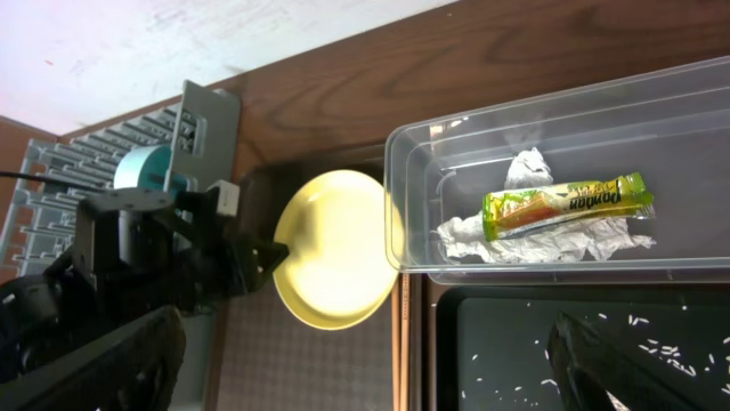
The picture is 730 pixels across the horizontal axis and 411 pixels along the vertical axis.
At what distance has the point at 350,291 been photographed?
429 millimetres

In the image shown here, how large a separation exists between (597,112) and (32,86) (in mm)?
943

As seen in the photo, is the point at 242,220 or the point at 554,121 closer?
the point at 554,121

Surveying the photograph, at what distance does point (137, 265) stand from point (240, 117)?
360mm

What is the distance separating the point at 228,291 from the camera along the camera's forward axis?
0.383m

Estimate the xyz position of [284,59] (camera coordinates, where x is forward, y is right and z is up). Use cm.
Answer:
(58.9, -12.3, 23.0)

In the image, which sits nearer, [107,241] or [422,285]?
[107,241]

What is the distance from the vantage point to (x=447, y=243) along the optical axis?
36.2cm

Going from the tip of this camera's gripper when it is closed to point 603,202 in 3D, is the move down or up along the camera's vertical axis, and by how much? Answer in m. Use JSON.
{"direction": "up", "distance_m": 0.036}

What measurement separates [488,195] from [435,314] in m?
0.131

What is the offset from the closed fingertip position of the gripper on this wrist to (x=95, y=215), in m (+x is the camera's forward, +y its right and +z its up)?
(0.184, -0.202, 0.026)

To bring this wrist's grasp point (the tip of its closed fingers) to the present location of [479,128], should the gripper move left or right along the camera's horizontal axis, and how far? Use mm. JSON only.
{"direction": "right", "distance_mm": 110}

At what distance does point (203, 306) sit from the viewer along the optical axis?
1.212 ft

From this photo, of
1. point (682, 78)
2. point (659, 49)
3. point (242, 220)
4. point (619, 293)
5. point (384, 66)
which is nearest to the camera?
point (682, 78)

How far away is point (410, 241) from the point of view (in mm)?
337

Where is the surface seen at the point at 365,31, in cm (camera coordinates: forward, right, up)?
(52.3, 0.6, 24.4)

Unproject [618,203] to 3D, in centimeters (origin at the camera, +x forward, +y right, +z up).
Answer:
(30.4, 21.3, 0.0)

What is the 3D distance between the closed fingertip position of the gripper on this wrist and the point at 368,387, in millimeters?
337

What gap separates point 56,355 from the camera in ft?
0.870

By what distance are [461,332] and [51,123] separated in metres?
1.017

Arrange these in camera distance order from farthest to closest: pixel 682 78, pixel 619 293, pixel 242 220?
pixel 242 220 > pixel 619 293 > pixel 682 78

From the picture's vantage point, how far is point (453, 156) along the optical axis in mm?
382

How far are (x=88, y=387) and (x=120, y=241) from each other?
10.71 inches

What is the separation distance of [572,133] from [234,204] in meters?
0.359

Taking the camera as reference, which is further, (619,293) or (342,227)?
(342,227)

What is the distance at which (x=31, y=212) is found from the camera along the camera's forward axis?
0.735 m

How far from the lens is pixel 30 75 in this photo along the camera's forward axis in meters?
0.678
